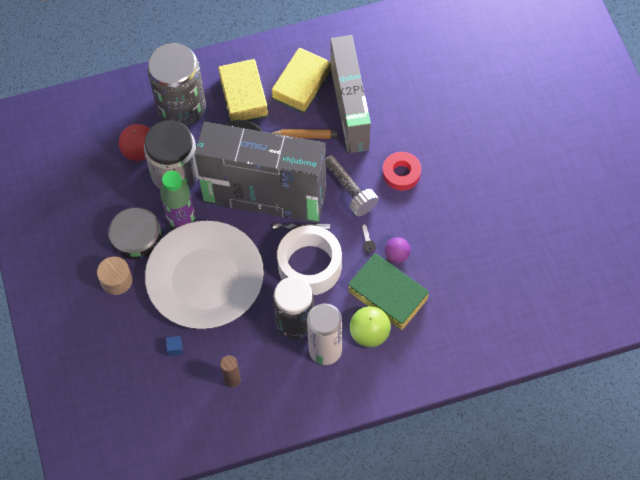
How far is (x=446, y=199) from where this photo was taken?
2175 mm

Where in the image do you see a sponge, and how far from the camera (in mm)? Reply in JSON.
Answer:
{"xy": [388, 290], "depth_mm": 2070}

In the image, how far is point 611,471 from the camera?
2.873 metres

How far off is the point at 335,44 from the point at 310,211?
0.305m

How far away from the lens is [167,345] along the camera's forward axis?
6.698 feet

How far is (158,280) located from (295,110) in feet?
1.315

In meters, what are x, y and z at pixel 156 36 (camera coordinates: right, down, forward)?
(-0.436, -0.542, 3.407)

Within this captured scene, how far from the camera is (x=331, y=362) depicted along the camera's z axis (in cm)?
203.8

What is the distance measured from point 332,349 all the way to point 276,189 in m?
0.282

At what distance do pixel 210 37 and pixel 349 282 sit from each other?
4.912 feet

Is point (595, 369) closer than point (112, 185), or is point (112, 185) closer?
point (112, 185)

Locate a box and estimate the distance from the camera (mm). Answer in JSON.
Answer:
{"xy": [261, 172], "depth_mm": 2036}

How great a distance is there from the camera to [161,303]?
6.816 feet

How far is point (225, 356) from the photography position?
1.976 meters

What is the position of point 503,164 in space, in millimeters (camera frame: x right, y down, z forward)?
(316, -130, 2203)

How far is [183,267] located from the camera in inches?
83.55

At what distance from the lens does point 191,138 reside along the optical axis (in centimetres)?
210.8

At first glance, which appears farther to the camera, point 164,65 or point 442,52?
point 442,52

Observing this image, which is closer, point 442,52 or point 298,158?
point 298,158
